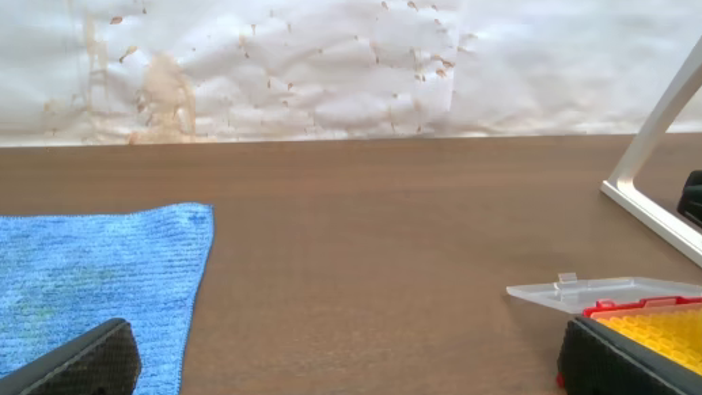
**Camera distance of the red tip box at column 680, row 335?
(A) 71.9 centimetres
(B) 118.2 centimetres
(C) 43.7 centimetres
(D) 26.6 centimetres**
(D)

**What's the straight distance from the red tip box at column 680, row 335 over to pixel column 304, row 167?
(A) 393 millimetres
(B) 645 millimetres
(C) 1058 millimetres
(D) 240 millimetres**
(A)

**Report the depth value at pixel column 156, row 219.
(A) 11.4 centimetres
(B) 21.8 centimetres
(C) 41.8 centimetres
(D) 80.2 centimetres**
(C)

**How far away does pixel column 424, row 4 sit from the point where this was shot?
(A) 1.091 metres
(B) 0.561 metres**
(B)

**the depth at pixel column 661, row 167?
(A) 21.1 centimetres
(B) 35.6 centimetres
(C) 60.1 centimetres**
(C)

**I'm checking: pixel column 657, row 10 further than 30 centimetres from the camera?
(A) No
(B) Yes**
(B)

